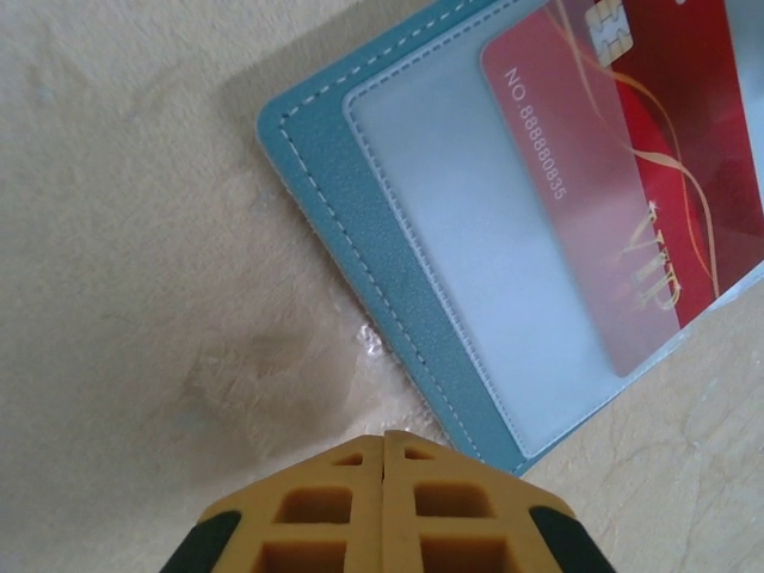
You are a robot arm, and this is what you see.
<question>Would a block dropped immediately to the image-right of the red credit card at (635, 158) crowd the space between the red credit card at (635, 158) and the teal wallet? Return JSON.</question>
<answer>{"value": "no"}</answer>
<question>Counting the red credit card at (635, 158) and the teal wallet, how many lie further right in the image than the teal wallet: none or one? Return JSON.</question>
<answer>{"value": "one"}</answer>
